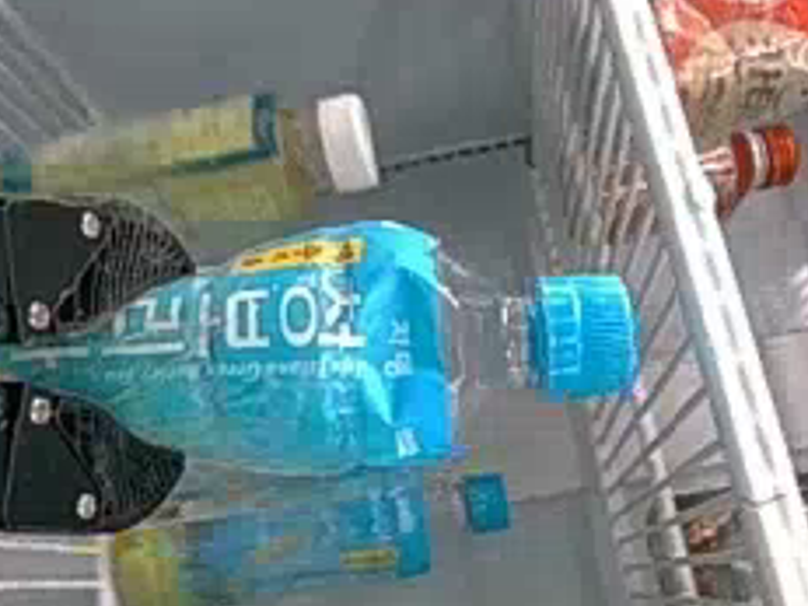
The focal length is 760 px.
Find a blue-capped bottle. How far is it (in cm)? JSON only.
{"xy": [313, 534], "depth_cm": 38.3}
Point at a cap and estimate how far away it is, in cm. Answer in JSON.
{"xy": [344, 127], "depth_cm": 31.2}
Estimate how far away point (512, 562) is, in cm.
55.1
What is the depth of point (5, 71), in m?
0.390
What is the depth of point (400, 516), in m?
0.383
